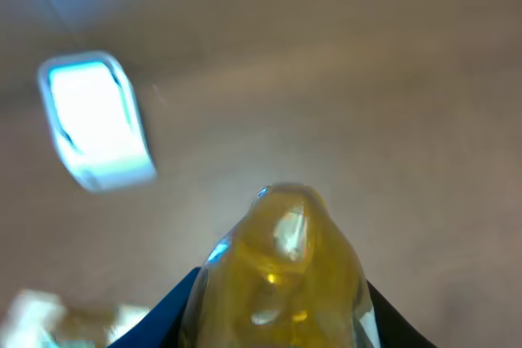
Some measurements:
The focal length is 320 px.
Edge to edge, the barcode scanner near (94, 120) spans 9.6 cm.
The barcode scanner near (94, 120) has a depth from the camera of 35.1 cm.
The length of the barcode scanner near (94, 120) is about 16.5 cm.
